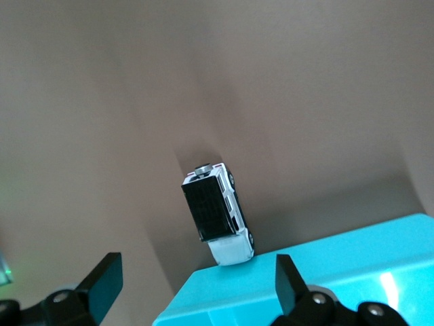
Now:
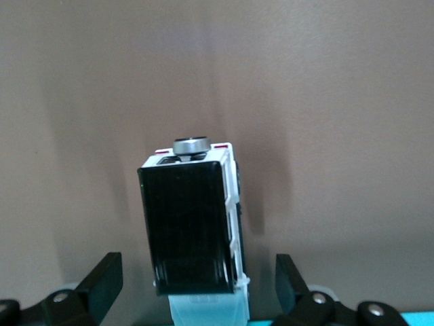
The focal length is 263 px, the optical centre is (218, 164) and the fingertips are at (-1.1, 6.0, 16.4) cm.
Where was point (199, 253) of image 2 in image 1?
[215, 218]
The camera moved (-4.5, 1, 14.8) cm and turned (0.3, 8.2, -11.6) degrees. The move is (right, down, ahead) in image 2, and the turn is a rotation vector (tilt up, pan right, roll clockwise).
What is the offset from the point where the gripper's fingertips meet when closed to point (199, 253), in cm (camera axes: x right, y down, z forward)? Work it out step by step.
Match in image 1: (215, 218)
Lens distortion: small
With the camera's turn undone = (215, 218) rotated by (-0.3, -8.2, 11.6) degrees = (166, 215)
Shift in y = 215 − 253 = -38 px
Pixels from centre = 215 − 164 = 51 px
Depth = (focal length × move down − pixels from centre × move ahead) ÷ shift = (263 × 1 − 51 × 14.8) ÷ (-38) = (263 − 754.8) ÷ (-38) = -491.8 ÷ (-38) = 12.9 cm
Right of the camera = (x − centre x) × depth ÷ focal length = (199 − 218) × 12.9 ÷ 263 = -0.9 cm
Down from the camera = (y − centre y) × depth ÷ focal length = (253 − 164) × 12.9 ÷ 263 = 4.4 cm
Offset = (right, down, depth) − fingertips = (-0.9, 4.4, 12.9) − (-1.1, 6.0, 16.4) = (0.2, -1.6, -3.5) cm
Is that point where the fingertips would close? no
